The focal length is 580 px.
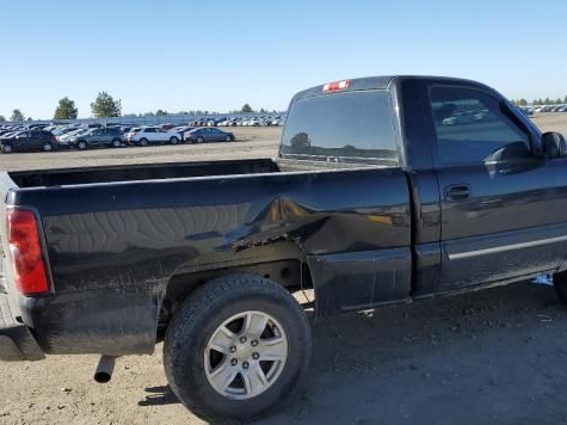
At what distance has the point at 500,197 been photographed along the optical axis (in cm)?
414

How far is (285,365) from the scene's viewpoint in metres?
3.45

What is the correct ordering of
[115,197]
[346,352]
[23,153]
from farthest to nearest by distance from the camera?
[23,153], [346,352], [115,197]

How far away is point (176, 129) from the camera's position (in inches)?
2036

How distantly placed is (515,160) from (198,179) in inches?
96.2

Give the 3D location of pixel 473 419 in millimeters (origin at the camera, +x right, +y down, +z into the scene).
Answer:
(1113, 1215, 3314)

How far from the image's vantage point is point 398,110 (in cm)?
399

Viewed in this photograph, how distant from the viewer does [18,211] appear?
2873 mm

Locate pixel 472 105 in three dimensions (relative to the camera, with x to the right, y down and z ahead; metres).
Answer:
(1.41, -0.80, 4.29)

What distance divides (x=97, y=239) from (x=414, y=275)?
81.6 inches

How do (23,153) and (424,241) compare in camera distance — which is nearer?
(424,241)

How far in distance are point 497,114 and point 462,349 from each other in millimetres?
1804

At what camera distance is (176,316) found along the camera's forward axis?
3298 mm

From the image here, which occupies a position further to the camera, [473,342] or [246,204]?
[473,342]

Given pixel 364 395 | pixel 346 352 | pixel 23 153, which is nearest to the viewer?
pixel 364 395

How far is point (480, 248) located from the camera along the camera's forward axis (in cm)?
409

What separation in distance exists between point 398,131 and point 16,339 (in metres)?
2.68

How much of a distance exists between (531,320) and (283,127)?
2.77m

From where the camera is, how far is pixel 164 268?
10.4ft

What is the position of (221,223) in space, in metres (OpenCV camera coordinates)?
(-0.35, 0.06, 3.26)

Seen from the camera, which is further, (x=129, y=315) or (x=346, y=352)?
(x=346, y=352)

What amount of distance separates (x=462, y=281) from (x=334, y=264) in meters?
1.08

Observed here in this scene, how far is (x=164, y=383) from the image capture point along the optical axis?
13.0 ft
